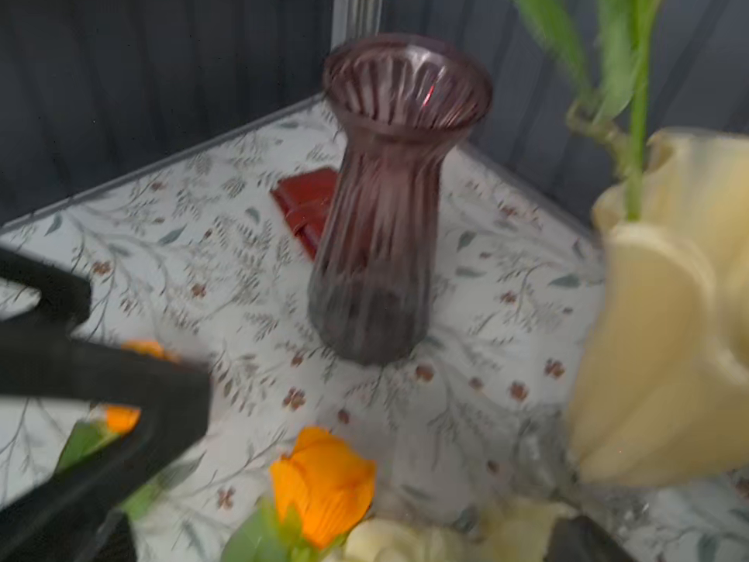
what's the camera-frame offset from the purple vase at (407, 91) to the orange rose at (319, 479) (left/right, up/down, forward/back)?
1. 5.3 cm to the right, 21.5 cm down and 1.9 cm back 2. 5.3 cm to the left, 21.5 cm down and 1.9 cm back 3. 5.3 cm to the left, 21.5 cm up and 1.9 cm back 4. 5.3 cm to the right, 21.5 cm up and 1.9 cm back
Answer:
2.
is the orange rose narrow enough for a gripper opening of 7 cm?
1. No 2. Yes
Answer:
2.
